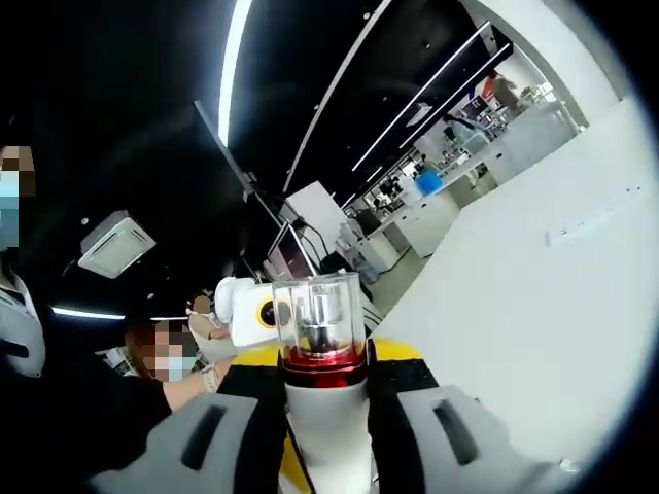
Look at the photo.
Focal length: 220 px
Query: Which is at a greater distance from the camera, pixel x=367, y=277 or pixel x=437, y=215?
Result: Pixel x=367, y=277
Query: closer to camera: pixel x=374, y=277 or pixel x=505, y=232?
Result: Pixel x=505, y=232
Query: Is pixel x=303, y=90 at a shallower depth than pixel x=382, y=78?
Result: Yes
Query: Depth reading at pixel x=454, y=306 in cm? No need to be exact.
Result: 37 centimetres
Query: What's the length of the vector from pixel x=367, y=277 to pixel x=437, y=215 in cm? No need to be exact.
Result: 174 centimetres
